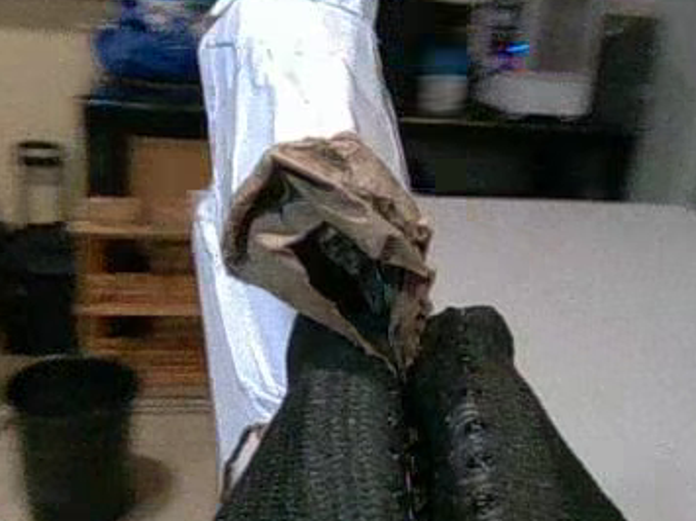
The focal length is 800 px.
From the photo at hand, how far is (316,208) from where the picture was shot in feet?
0.27

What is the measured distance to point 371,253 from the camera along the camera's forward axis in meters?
0.08

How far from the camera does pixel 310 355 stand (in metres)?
0.08

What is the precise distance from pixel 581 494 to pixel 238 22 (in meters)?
0.11

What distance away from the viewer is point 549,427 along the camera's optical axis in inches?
3.01

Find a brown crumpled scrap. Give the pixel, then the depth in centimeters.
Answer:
(332, 234), 8.3 centimeters

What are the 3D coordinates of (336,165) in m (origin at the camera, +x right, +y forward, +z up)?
(-0.001, 0.085, 0.010)

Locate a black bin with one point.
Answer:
(71, 437)

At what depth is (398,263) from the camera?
0.08 m

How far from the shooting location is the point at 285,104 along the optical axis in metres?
0.12

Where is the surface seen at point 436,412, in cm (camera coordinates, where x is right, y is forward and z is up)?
(0.8, 7.5, -1.4)

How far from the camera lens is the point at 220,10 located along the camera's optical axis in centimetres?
16.5

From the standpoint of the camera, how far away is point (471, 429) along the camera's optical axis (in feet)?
0.23
